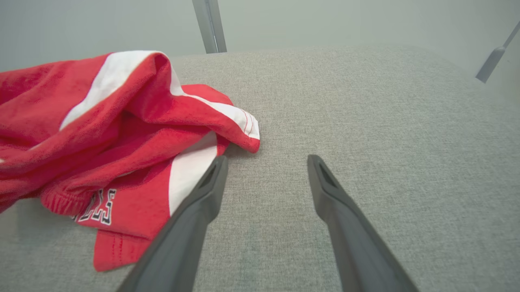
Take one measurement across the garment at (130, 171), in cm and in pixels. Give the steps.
True size ≈ 14.6 cm
Endpoints: (130, 51), (130, 263)
Size in pixels = 263 - 51 = 212 px
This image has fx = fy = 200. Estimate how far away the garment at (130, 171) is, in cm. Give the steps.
Depth = focal length × true size / size in pixels = 200 × 14.6 / 212 = 13.8 cm
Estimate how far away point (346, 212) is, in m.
0.07
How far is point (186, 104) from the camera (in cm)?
15.4
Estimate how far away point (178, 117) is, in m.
0.15
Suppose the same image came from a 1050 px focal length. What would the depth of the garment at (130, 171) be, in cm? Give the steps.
Depth = focal length × true size / size in pixels = 1050 × 14.6 / 212 = 72.3 cm
